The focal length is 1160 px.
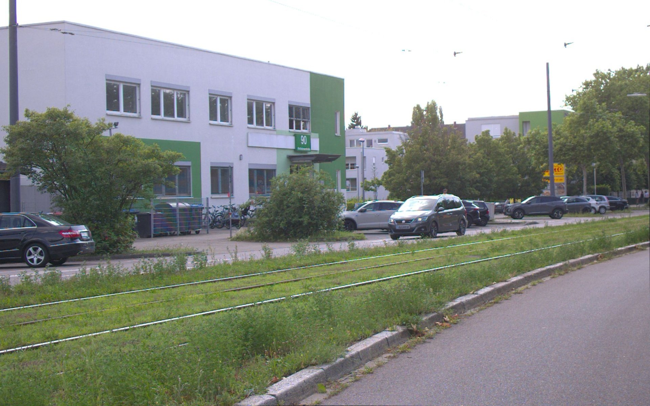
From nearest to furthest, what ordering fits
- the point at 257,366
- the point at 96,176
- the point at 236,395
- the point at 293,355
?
the point at 236,395, the point at 257,366, the point at 293,355, the point at 96,176

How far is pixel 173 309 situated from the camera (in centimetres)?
1580

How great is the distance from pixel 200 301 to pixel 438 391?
840cm

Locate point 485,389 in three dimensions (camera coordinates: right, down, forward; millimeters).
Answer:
(1224, 1428, 8718)

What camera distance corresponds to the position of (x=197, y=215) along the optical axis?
50288 mm

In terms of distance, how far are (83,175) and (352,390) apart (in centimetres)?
2838

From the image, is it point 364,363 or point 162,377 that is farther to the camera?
point 364,363

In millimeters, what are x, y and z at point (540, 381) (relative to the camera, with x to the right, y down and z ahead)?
(1709, 1420, 9103)

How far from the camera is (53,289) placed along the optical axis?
18.2 m

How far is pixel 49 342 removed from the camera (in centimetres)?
1232

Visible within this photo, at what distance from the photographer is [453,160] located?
3136 inches

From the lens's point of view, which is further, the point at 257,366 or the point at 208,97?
the point at 208,97

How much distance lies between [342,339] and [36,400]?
3.98m

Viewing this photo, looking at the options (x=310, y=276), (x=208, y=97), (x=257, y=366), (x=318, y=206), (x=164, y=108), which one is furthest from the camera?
(x=208, y=97)

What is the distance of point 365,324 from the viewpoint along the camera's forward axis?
1176cm

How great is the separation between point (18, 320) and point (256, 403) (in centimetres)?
693

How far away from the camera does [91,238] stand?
30.0 m

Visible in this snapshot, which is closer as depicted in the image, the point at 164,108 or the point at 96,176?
the point at 96,176

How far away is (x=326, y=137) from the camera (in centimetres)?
7198

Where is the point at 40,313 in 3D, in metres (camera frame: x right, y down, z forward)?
(-3.79, 1.53, 15.56)

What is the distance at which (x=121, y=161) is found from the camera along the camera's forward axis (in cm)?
3565

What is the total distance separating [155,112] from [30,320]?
1630 inches

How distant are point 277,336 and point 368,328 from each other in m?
1.31
